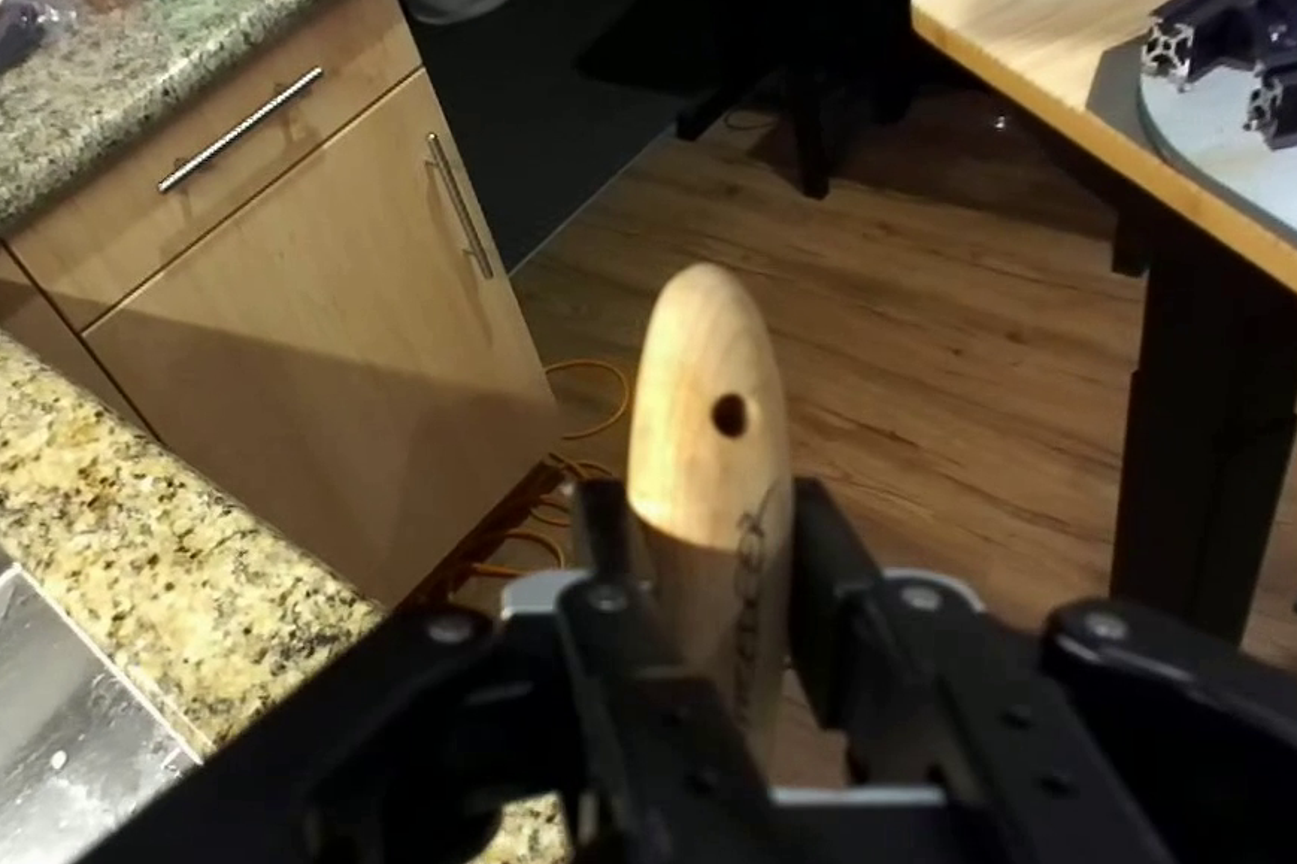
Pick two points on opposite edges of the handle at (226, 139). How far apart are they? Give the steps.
Physical span: about 19.7 cm
Opposite edges: (159, 189), (321, 70)
Span in the image = sqrt((321 - 159)^2 + (189 - 70)^2) = 201 px
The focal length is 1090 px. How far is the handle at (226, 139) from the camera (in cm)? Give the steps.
Distance = focal length * physical span / span in the image = 1090 * 19.7 / 201 = 106.8 cm
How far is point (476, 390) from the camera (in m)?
1.42
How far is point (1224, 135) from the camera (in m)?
0.48
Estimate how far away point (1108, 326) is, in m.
1.54
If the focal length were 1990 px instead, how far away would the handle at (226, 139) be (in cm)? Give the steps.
Distance = focal length * physical span / span in the image = 1990 * 19.7 / 201 = 195.0 cm
